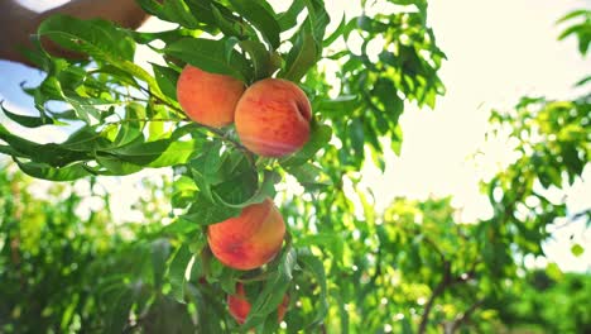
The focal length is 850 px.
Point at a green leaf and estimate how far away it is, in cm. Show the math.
Pixel: (89, 37)
Edges: (41, 24), (134, 48)
Size in pixels = √((134 − 41)² + (48 − 24)²) = 96 px
Real size ≈ 9.1 cm
Depth = focal length × real size ÷ size in pixels = 850 × 9.1 ÷ 96 = 80.6 cm
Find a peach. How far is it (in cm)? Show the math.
Pixel: (273, 118)
Edges: (269, 156), (278, 79)
Size in pixels = √((278 − 269)² + (156 − 79)²) = 78 px
Real size ≈ 7.2 cm
Depth = focal length × real size ÷ size in pixels = 850 × 7.2 ÷ 78 = 78.5 cm
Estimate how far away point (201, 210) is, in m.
0.808
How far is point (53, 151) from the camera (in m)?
0.811
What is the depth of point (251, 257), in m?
0.866
